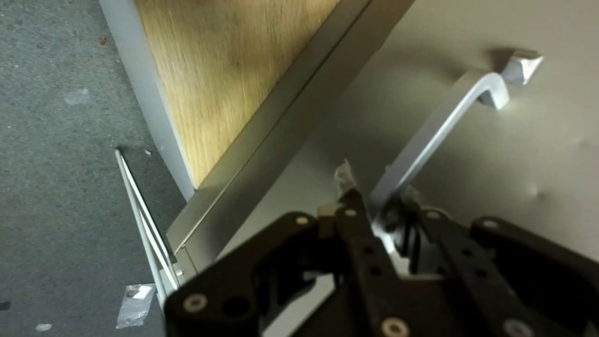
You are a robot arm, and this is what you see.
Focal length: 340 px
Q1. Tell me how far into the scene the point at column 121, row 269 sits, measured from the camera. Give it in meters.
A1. Approximately 1.47 m

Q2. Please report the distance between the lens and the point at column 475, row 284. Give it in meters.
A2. Approximately 0.08 m

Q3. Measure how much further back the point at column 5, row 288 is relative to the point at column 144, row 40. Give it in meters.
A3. Approximately 0.95 m

